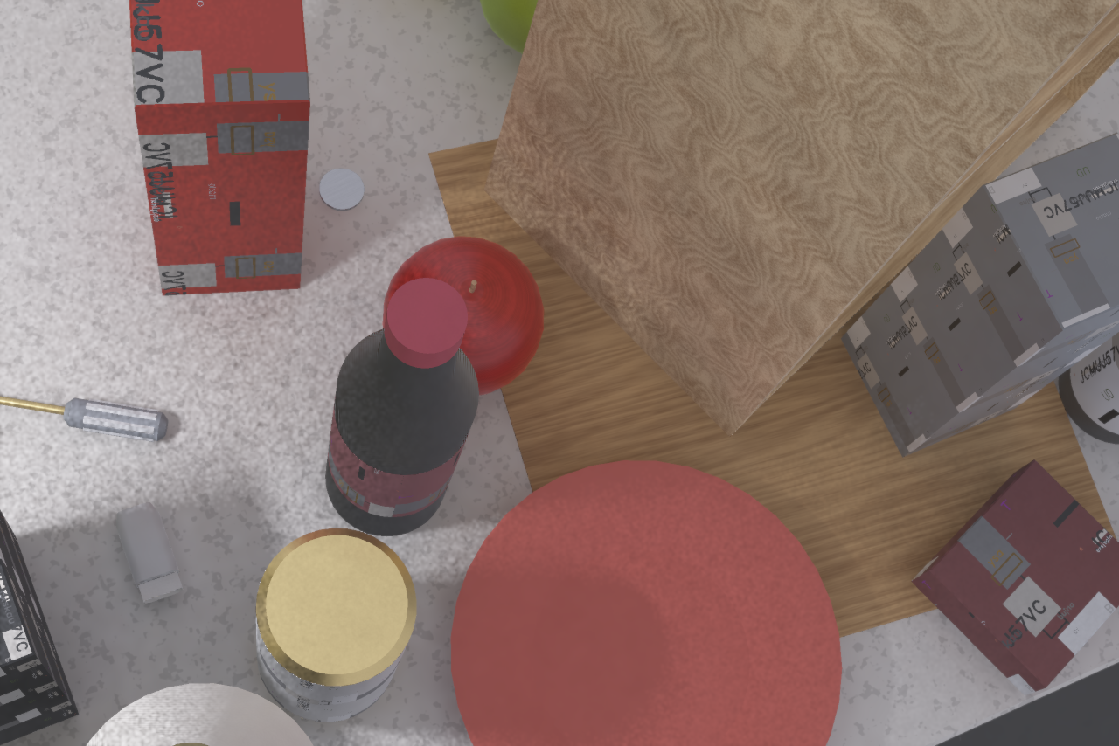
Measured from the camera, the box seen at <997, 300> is 76.8 cm away.
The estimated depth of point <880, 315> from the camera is 87.6 cm.
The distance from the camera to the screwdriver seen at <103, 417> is 83.9 cm.
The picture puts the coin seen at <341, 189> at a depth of 90.9 cm.
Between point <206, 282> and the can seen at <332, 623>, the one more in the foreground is the can seen at <332, 623>.
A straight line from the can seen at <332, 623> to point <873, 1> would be 33.1 cm long.
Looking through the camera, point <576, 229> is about 86.9 cm away.
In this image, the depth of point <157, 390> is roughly 86.2 cm.
